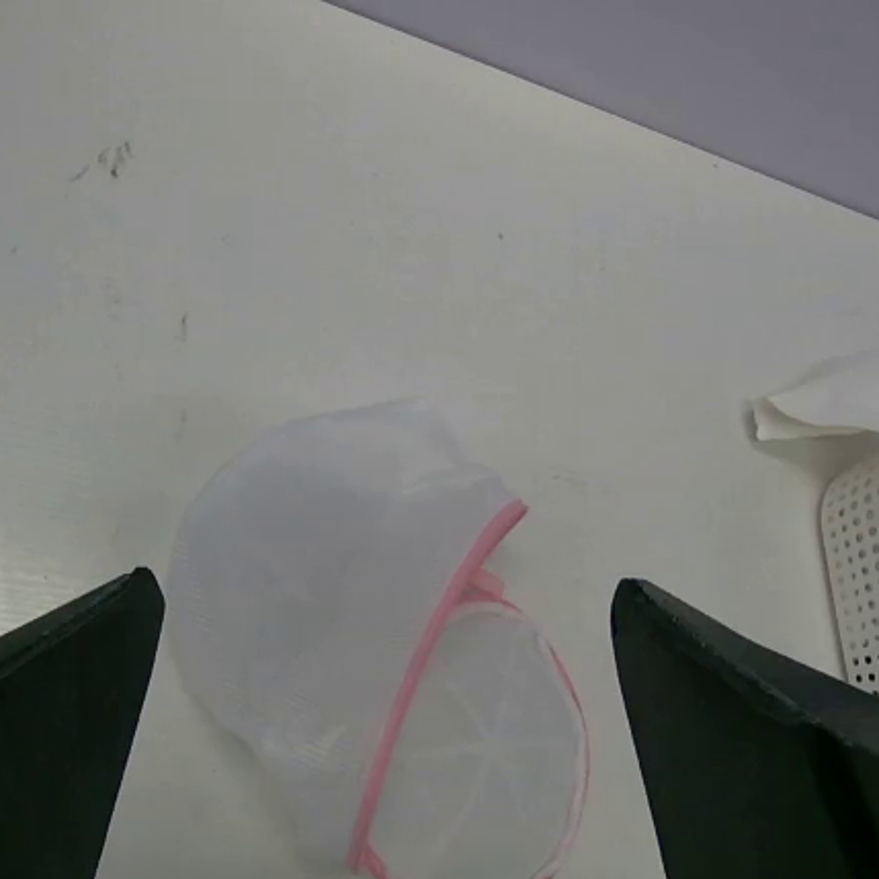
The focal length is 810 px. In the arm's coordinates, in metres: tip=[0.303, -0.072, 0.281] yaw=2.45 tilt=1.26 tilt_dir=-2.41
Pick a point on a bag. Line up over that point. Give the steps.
Bag: at (384, 595)
Where the gripper would land: (180, 708)
Offset right in the image ≈ 0.101 m
Offset up in the image ≈ 0.064 m
Image right, in the arm's axes = (cos(yaw), sin(yaw)) = (cos(2.45), sin(2.45)) = (-0.770, 0.638)
Image up, in the arm's axes = (-sin(yaw), cos(yaw)) = (-0.638, -0.770)
Move = offset right × image right + offset up × image up = 0.101 × (-0.770, 0.638) + 0.064 × (-0.638, -0.770) = (-0.119, 0.015) m
Target = tip + move = (0.303, -0.072) + (-0.119, 0.015) = (0.184, -0.057) m
Length of the move = √((-0.119)² + 0.015²) = 0.120 m
Lined up before moving (within 0.02 m)? 0.120 ≥ 0.02, so no
